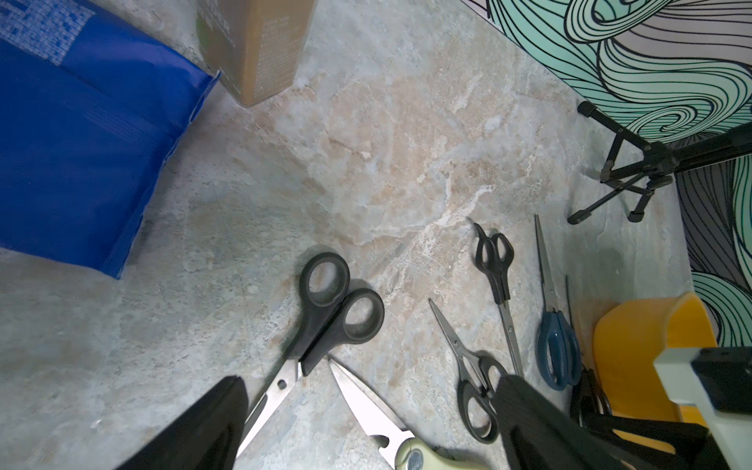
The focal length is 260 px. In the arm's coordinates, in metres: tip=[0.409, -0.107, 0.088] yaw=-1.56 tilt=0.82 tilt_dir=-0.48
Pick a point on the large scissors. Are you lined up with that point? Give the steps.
Large scissors: at (325, 331)
Spot straight below the gripper: (315, 355)
Offset right in the picture ~ 0.005 m
Offset up in the picture ~ 0.013 m
Picture right, in the arm's axes = (cos(yaw), sin(yaw)) = (cos(-1.56), sin(-1.56)) = (0.011, -1.000)
Picture up, in the arm's axes = (-sin(yaw), cos(yaw)) = (1.000, 0.011)
Move = offset right * picture right + offset up * picture up = 0.005 * (0.011, -1.000) + 0.013 * (1.000, 0.011) = (0.013, -0.005) m
New position = tip + move = (0.409, -0.107) + (0.013, -0.005) = (0.422, -0.112) m
Length of the move = sqrt(0.013**2 + (-0.005)**2) = 0.014 m
Lined up (within 0.02 m)? 0.014 < 0.02, so yes
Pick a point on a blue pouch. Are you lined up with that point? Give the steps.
Blue pouch: at (103, 95)
Spot straight below the gripper: (315, 355)
Offset right in the picture ~ -0.109 m
Offset up in the picture ~ 0.114 m
Picture right, in the arm's axes = (cos(yaw), sin(yaw)) = (cos(-1.56), sin(-1.56)) = (0.011, -1.000)
Picture up, in the arm's axes = (-sin(yaw), cos(yaw)) = (1.000, 0.011)
Move = offset right * picture right + offset up * picture up = -0.109 * (0.011, -1.000) + 0.114 * (1.000, 0.011) = (0.113, 0.110) m
New position = tip + move = (0.409, -0.107) + (0.113, 0.110) = (0.522, 0.003) m
Length of the move = sqrt(0.113**2 + 0.110**2) = 0.158 m
Lined up (within 0.02 m)? 0.158 >= 0.02, so no
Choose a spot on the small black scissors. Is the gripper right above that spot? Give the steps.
Small black scissors: at (494, 266)
Spot straight below the gripper: (315, 355)
Offset right in the picture ~ 0.165 m
Offset up in the picture ~ 0.060 m
Picture right, in the arm's axes = (cos(yaw), sin(yaw)) = (cos(-1.56), sin(-1.56)) = (0.011, -1.000)
Picture up, in the arm's axes = (-sin(yaw), cos(yaw)) = (1.000, 0.011)
Move = offset right * picture right + offset up * picture up = 0.165 * (0.011, -1.000) + 0.060 * (1.000, 0.011) = (0.062, -0.164) m
New position = tip + move = (0.409, -0.107) + (0.062, -0.164) = (0.471, -0.271) m
Length of the move = sqrt(0.062**2 + (-0.164)**2) = 0.175 m
Lined up (within 0.02 m)? 0.175 >= 0.02, so no
